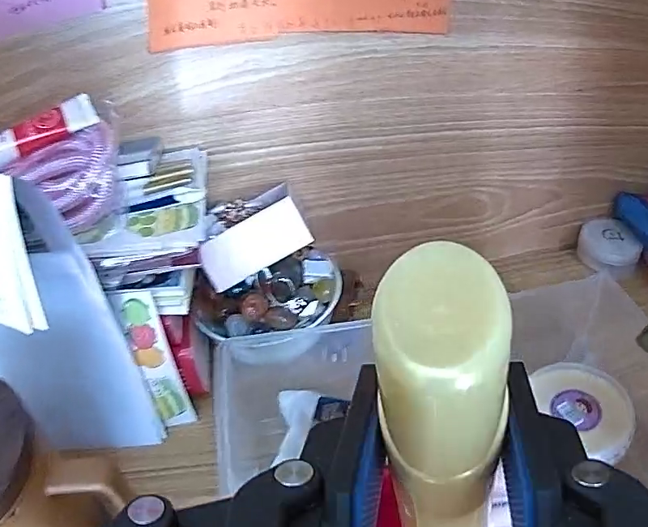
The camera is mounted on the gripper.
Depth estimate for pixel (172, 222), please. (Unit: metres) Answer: 0.274
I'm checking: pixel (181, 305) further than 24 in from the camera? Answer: no
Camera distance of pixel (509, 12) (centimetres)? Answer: 31.7
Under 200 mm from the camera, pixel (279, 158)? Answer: no
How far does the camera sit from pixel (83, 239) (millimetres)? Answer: 259
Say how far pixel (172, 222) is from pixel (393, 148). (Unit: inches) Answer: 7.1
